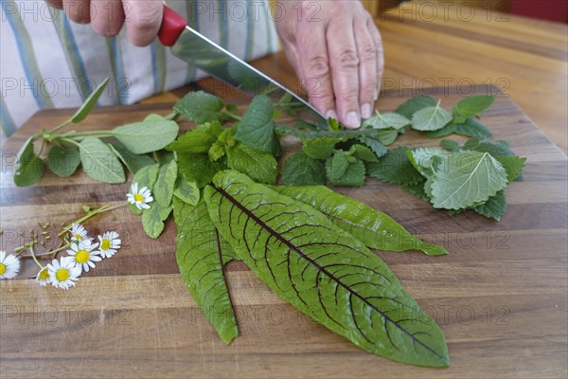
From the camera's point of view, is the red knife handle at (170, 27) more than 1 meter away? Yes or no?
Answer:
no
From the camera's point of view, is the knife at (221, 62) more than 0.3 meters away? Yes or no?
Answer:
yes
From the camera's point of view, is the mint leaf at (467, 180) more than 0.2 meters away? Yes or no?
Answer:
yes
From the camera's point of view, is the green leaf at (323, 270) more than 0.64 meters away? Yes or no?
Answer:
no
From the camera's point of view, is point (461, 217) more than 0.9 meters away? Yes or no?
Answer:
no
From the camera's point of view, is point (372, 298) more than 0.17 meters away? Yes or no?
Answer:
yes
